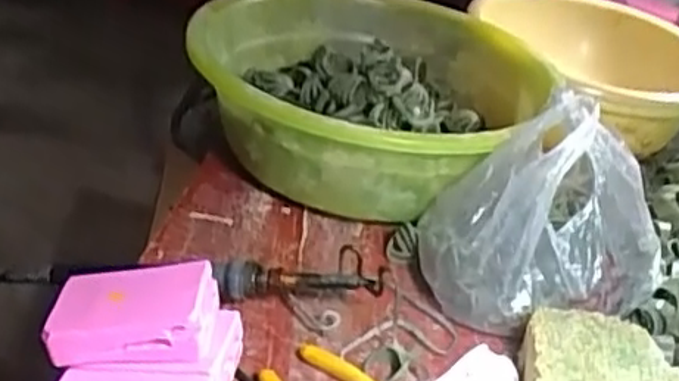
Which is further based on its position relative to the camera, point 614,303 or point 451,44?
point 451,44

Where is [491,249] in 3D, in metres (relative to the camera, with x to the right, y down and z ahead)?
(0.090, 0.035, 0.499)

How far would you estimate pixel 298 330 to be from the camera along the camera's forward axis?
0.494m

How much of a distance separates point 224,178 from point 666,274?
0.315 meters

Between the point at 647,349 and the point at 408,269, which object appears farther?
the point at 408,269

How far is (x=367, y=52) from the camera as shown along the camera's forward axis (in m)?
0.601

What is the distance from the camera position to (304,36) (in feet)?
2.353

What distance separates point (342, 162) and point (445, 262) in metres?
0.091

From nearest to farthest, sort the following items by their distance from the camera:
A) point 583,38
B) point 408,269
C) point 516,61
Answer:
point 408,269
point 516,61
point 583,38

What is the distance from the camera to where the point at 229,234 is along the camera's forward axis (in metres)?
0.559

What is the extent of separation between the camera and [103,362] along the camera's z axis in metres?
0.384

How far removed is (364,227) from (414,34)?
0.738 feet

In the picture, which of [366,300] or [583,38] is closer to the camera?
[366,300]

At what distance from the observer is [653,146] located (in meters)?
0.764

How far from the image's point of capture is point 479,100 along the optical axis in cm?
73.7

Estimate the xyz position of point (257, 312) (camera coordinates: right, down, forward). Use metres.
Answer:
(-0.049, 0.072, 0.504)

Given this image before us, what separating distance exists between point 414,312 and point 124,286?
19.4 centimetres

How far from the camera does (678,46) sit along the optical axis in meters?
0.835

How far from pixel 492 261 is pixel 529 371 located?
7.7 cm

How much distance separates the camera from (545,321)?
0.474 m

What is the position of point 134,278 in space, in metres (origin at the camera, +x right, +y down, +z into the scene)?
(-0.096, 0.041, 0.402)

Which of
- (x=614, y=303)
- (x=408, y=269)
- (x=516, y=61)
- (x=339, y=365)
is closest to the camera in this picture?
(x=339, y=365)

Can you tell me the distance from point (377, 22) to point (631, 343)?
0.370m
